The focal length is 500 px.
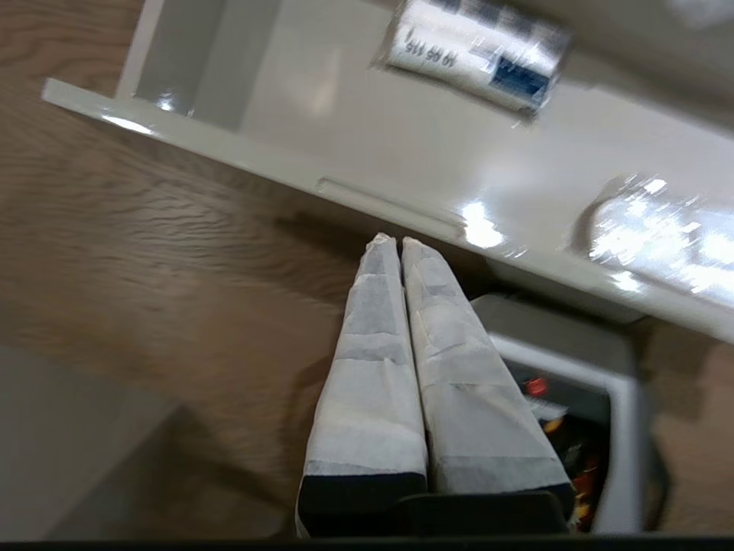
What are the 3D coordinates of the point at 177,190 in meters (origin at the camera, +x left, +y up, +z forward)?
(0.368, 0.165, 0.951)

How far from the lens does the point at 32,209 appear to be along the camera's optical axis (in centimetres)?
92.3

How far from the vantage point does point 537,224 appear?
2.007 ft

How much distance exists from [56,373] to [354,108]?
2.381 feet

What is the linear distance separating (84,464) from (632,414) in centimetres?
80.1

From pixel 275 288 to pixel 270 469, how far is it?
1.180 ft

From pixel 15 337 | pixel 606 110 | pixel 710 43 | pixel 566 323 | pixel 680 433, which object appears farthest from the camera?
pixel 680 433

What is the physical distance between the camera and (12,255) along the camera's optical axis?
920 millimetres

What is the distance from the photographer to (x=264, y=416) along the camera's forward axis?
0.97 meters

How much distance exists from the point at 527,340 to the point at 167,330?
25.90 inches

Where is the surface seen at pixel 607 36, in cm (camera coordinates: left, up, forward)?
(-27.0, 26.9, 56.5)

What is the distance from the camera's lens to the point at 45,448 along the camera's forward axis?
64.0 cm

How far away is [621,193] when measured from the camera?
60.6 centimetres

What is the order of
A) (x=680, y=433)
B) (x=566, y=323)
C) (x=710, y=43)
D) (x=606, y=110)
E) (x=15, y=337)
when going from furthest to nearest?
(x=680, y=433) > (x=15, y=337) > (x=566, y=323) > (x=606, y=110) > (x=710, y=43)

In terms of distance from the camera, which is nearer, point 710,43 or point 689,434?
point 710,43

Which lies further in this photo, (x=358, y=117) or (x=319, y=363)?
(x=319, y=363)

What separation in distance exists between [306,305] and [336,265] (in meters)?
0.10

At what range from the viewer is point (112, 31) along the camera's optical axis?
3.073 feet

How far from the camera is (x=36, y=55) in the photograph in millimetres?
922

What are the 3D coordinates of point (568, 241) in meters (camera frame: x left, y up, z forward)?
(-0.246, 0.042, 0.614)

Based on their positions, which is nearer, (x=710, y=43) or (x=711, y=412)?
(x=710, y=43)

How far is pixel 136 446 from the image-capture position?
0.73 metres

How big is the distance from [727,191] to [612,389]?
32.5 cm
